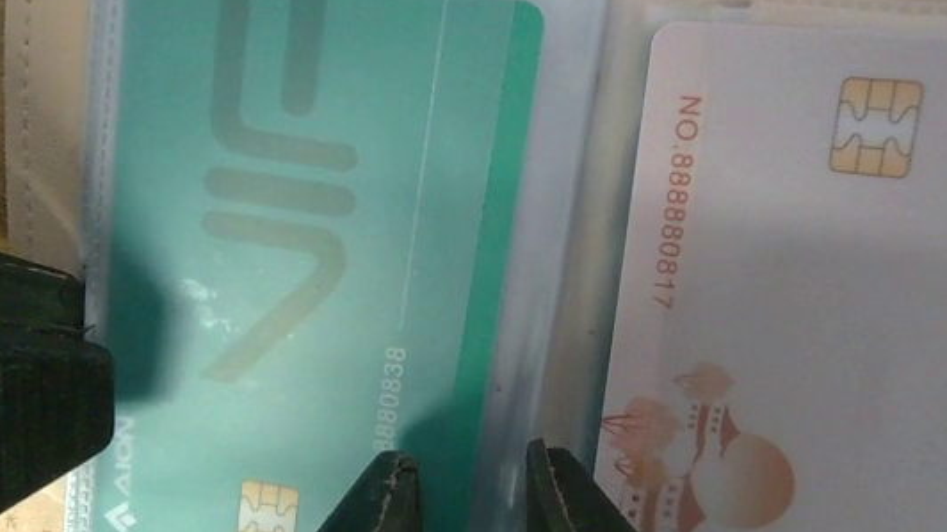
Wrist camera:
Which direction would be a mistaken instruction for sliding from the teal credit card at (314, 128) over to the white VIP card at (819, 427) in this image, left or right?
left
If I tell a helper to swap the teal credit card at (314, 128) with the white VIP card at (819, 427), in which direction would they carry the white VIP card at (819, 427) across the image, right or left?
left
